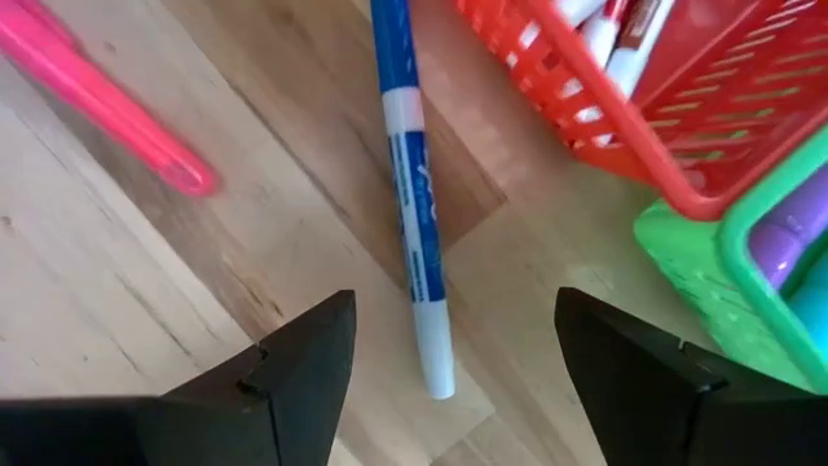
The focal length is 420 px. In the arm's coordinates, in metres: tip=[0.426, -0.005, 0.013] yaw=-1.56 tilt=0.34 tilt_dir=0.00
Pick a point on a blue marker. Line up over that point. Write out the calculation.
Blue marker: at (413, 221)
Where the gripper would land: (455, 291)
Offset right in the image ≈ -0.013 m
Offset up in the image ≈ 0.021 m
Image right, in the arm's axes = (cos(yaw), sin(yaw)) = (cos(-1.56), sin(-1.56)) = (0.011, -1.000)
Image up, in the arm's axes = (-sin(yaw), cos(yaw)) = (1.000, 0.011)
Move = offset right · image right + offset up · image up = -0.013 · (0.011, -1.000) + 0.021 · (1.000, 0.011) = (0.021, 0.013) m
Target = tip + move = (0.426, -0.005) + (0.021, 0.013) = (0.447, 0.008) m
Distance to move = √(0.021² + 0.013²) = 0.025 m
Lined up already (within 0.02 m)? 0.025 ≥ 0.02, so no
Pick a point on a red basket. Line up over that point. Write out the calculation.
Red basket: at (608, 89)
Where the gripper would land: (455, 291)
Offset right in the image ≈ 0.020 m
Offset up in the image ≈ 0.044 m
Image right, in the arm's axes = (cos(yaw), sin(yaw)) = (cos(-1.56), sin(-1.56)) = (0.011, -1.000)
Image up, in the arm's axes = (-sin(yaw), cos(yaw)) = (1.000, 0.011)
Move = offset right · image right + offset up · image up = 0.020 · (0.011, -1.000) + 0.044 · (1.000, 0.011) = (0.044, -0.020) m
Target = tip + move = (0.426, -0.005) + (0.044, -0.020) = (0.470, -0.025) m
Distance to move = √(0.044² + (-0.020)²) = 0.048 m
Lined up already (within 0.02 m)? 0.048 ≥ 0.02, so no
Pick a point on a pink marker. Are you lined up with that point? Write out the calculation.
Pink marker: at (105, 96)
Where the gripper would land: (455, 291)
Offset right in the image ≈ -0.096 m
Offset up in the image ≈ 0.054 m
Image right, in the arm's axes = (cos(yaw), sin(yaw)) = (cos(-1.56), sin(-1.56)) = (0.011, -1.000)
Image up, in the arm's axes = (-sin(yaw), cos(yaw)) = (1.000, 0.011)
Move = offset right · image right + offset up · image up = -0.096 · (0.011, -1.000) + 0.054 · (1.000, 0.011) = (0.053, 0.097) m
Target = tip + move = (0.426, -0.005) + (0.053, 0.097) = (0.479, 0.092) m
Distance to move = √(0.053² + 0.097²) = 0.111 m
Lined up (within 0.02 m)? 0.111 ≥ 0.02, so no
